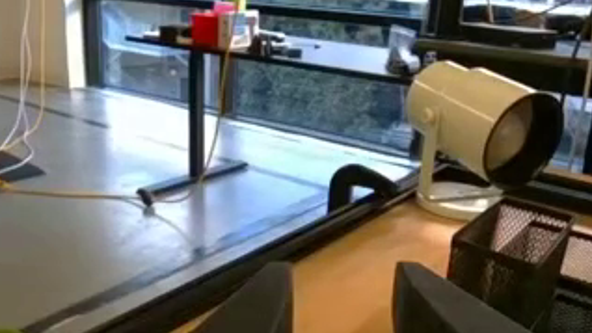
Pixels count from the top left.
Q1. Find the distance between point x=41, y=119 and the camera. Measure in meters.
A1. About 4.22 m

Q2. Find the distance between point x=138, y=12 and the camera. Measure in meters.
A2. About 4.57 m

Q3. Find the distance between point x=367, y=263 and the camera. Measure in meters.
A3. About 0.55 m

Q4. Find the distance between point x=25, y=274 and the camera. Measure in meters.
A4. About 2.20 m

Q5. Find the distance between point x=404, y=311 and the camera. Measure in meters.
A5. About 0.10 m

